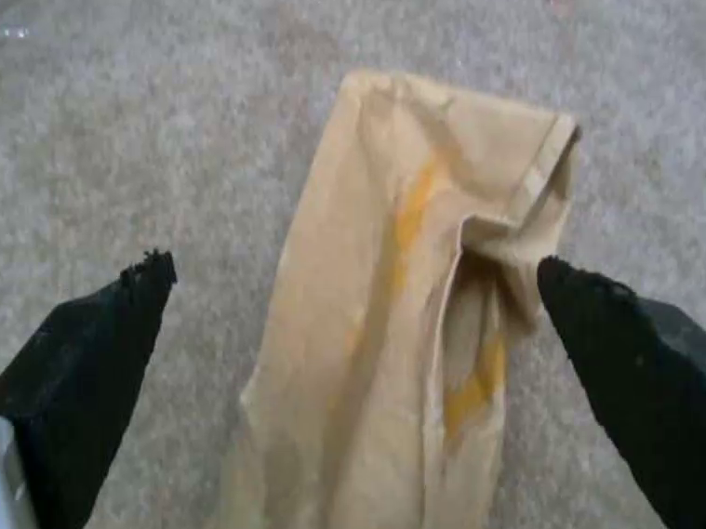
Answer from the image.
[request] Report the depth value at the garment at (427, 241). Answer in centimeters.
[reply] not in this picture
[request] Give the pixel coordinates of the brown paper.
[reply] (405, 325)
